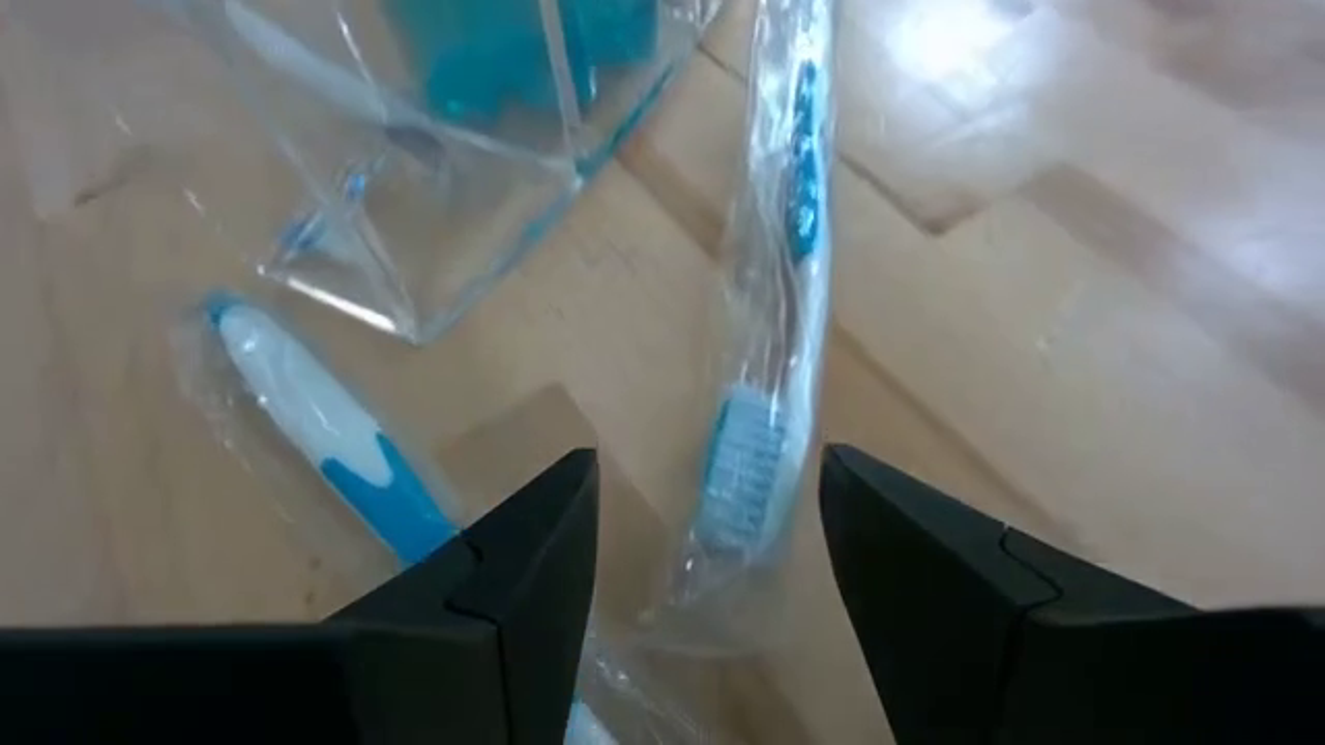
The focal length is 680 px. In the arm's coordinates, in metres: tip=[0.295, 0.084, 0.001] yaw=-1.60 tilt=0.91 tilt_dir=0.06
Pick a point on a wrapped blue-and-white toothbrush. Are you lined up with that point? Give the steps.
Wrapped blue-and-white toothbrush: pixel (771, 352)
Where the gripper would land if lowered straight down: (727, 512)
Offset right in the picture ≈ 0.011 m
Offset up in the picture ≈ 0.034 m
Picture right, in the arm's axes = (cos(yaw), sin(yaw)) = (cos(-1.60), sin(-1.60)) = (-0.029, -1.000)
Picture up, in the arm's axes = (-sin(yaw), cos(yaw)) = (1.000, -0.029)
Move = offset right * picture right + offset up * picture up = 0.011 * (-0.029, -1.000) + 0.034 * (1.000, -0.029) = (0.034, -0.012) m
Target = tip + move = (0.295, 0.084) + (0.034, -0.012) = (0.329, 0.072) m
Length of the move = sqrt(0.034^2 + (-0.012)^2) = 0.036 m
Lined up (within 0.02 m)? 0.036 >= 0.02, so no
